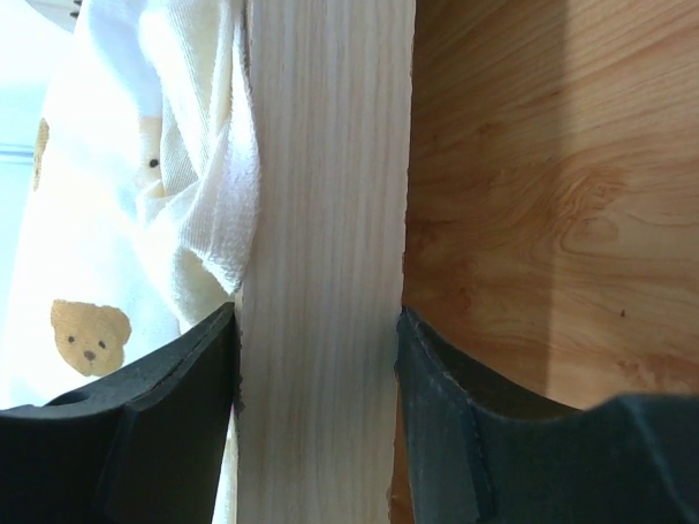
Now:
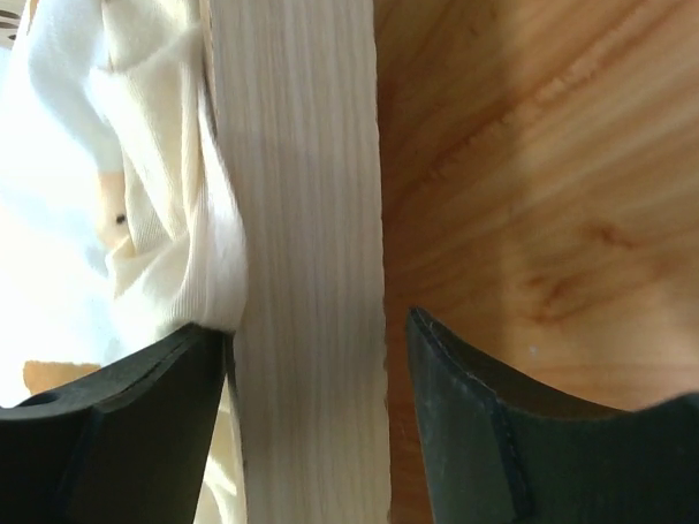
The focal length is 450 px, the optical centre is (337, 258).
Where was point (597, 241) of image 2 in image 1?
out of view
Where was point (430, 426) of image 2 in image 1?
on the gripper
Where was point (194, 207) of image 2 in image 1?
moved
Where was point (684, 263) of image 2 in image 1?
out of view
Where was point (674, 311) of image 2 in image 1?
out of view
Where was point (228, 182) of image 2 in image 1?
moved
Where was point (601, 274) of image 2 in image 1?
out of view
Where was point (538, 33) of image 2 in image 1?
out of view
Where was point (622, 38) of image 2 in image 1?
out of view
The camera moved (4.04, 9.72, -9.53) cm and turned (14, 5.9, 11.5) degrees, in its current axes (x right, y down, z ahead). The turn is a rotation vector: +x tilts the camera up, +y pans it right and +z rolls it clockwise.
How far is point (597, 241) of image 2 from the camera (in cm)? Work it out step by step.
Match in image 1: out of view, so can't triangulate
Depth by eye ≈ 15.8 cm
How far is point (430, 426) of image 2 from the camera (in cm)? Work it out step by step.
Match in image 1: it moves with the camera, so can't triangulate
Depth by eye ≈ 11.0 cm
